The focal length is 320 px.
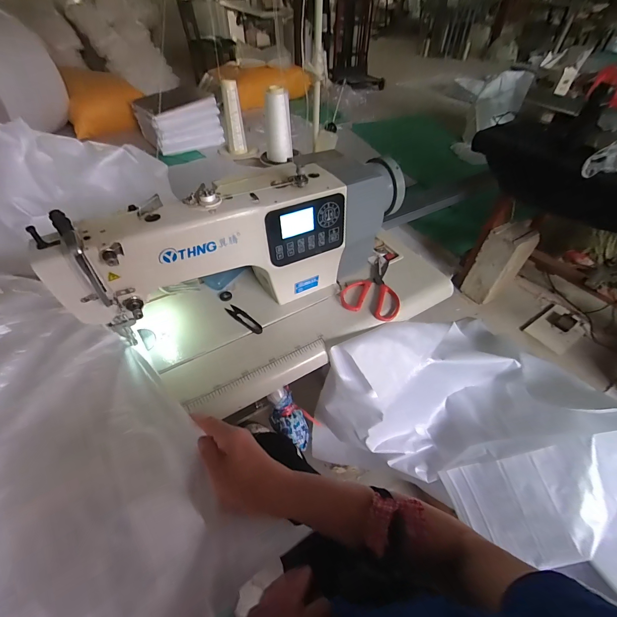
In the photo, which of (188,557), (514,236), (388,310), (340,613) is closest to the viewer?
(188,557)

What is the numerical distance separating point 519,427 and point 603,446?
0.138 m

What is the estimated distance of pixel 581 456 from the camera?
1.933 ft

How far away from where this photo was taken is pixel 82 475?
1.340ft

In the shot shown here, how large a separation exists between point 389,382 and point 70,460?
503 millimetres

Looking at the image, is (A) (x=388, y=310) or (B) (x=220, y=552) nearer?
(B) (x=220, y=552)

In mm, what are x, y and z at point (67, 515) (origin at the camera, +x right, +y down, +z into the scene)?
(-297, 255, 391)

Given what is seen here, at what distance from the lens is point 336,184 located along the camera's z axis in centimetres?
54.3

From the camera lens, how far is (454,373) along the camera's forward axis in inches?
30.32

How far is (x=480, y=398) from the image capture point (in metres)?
0.758

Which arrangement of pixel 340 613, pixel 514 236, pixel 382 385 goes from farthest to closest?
pixel 514 236 → pixel 382 385 → pixel 340 613

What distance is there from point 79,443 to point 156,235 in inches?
11.79

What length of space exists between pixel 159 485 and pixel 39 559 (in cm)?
15.4

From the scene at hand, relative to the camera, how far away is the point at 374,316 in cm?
64.4

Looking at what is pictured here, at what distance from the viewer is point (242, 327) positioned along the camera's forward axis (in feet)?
2.015

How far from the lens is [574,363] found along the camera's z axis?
4.586 feet

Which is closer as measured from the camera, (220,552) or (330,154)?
(220,552)

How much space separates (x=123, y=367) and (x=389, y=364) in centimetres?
46.6

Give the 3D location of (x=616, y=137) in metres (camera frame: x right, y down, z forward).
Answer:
(1.071, -0.593, 1.100)

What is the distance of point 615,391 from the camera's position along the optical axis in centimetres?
132.5

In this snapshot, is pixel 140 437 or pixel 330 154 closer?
pixel 140 437

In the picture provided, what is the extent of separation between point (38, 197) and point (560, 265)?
2215 millimetres

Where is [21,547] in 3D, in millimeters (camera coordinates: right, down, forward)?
(-339, 283, 374)
